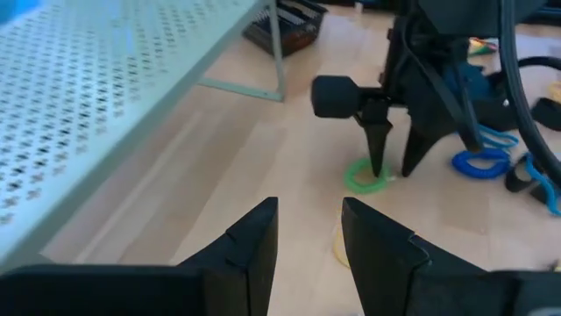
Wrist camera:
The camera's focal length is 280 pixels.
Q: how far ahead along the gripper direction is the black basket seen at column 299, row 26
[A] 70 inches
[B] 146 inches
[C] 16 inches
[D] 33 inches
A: C
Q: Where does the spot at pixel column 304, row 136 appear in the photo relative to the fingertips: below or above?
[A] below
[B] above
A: B
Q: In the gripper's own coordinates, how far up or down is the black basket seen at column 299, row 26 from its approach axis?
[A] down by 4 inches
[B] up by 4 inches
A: B
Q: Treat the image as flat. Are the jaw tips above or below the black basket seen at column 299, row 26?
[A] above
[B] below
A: B
